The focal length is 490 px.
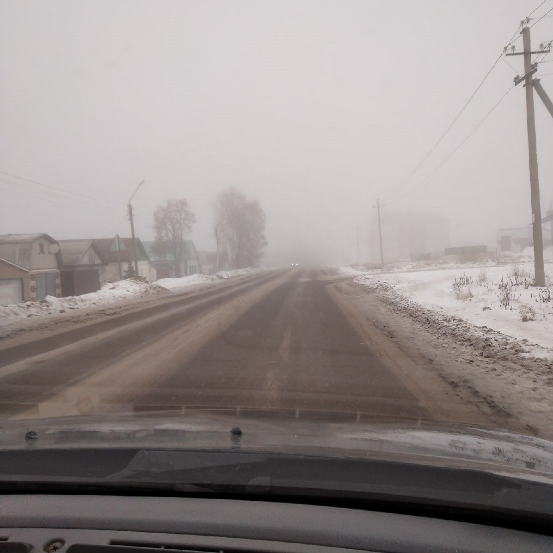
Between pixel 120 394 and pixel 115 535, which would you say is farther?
pixel 120 394

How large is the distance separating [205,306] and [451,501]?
51.0 ft

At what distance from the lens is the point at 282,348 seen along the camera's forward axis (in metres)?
9.15

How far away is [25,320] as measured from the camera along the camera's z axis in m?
14.4

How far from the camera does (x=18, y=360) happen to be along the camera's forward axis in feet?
28.1

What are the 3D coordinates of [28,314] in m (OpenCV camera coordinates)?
(-7.70, 1.19, 15.26)

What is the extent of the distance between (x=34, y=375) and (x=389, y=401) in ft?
16.9

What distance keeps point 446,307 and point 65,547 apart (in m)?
12.9

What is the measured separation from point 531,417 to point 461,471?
3.07 meters

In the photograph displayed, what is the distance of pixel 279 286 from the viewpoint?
27.6 metres

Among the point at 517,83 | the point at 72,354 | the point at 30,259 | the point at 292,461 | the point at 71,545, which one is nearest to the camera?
the point at 71,545

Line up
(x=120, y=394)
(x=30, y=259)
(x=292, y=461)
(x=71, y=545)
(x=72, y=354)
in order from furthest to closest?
(x=30, y=259)
(x=72, y=354)
(x=120, y=394)
(x=292, y=461)
(x=71, y=545)

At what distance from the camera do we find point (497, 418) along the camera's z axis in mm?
5105

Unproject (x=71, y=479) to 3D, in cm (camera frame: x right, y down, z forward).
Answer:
(-118, 117, 283)

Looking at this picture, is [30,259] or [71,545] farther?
[30,259]

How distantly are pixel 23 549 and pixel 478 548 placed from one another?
2092 millimetres

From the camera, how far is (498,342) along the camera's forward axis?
28.9ft

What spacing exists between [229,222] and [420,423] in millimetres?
68648

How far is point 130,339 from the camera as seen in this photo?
10461 mm

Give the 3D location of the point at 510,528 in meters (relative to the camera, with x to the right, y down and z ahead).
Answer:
(1.14, 1.22, 2.38)

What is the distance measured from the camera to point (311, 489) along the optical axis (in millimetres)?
2611

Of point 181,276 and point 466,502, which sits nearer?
point 466,502

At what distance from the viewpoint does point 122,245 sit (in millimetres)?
57812
